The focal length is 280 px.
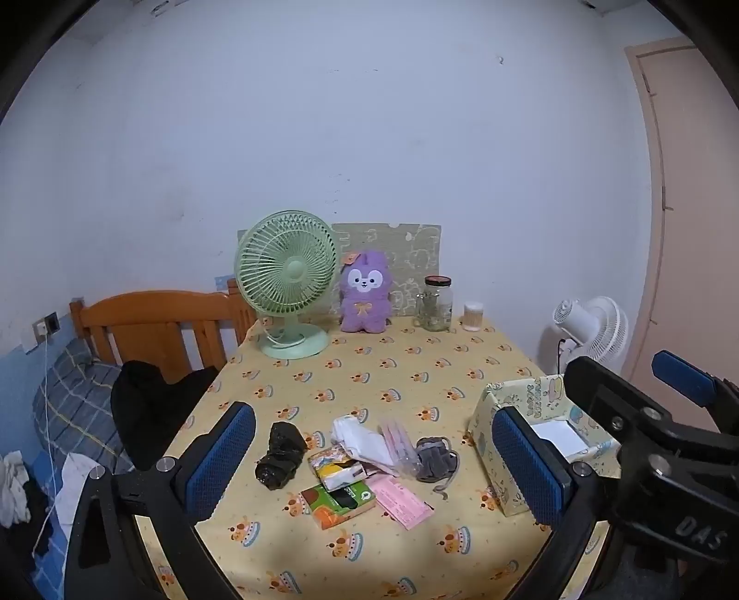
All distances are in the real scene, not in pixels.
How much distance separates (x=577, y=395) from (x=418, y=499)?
0.881 feet

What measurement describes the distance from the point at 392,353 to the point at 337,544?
46.1 centimetres

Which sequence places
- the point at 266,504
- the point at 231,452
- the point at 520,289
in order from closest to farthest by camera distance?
the point at 231,452
the point at 266,504
the point at 520,289

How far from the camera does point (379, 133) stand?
67.7cm

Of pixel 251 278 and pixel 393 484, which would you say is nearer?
pixel 393 484

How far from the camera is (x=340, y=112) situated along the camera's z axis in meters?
0.643

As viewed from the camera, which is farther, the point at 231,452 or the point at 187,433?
the point at 187,433

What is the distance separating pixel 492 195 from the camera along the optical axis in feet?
2.489

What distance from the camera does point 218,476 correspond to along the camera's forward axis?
75 millimetres

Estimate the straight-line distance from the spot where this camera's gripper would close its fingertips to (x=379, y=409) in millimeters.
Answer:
357

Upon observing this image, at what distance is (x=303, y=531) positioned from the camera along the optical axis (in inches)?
9.85

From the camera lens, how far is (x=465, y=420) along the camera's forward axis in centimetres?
43.2

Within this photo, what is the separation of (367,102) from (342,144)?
0.157 m

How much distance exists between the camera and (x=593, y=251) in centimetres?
83.4

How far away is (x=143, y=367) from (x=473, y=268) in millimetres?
1098

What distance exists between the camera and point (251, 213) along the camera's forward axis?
73.1 cm

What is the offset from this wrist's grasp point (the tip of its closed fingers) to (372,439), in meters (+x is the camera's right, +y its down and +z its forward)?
(0.000, 0.112, 0.207)

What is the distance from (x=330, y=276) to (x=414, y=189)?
376mm

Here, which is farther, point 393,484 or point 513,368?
point 513,368

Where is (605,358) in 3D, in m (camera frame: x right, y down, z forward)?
(0.715, 0.109, 0.656)

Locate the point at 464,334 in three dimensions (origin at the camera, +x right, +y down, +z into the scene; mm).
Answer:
(254, 31, 760)

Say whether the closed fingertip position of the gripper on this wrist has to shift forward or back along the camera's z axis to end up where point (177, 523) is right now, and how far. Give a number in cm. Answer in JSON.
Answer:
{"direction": "back", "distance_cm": 8.7}

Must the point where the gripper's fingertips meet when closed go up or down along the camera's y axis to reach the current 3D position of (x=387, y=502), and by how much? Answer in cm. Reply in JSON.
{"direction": "down", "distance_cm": 17.6}

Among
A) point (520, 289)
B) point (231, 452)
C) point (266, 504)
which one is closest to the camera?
point (231, 452)

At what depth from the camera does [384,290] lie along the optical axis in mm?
757

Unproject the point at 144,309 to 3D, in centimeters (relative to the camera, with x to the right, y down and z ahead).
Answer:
(-81.0, -4.9, 77.1)

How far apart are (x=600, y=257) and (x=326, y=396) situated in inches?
44.12
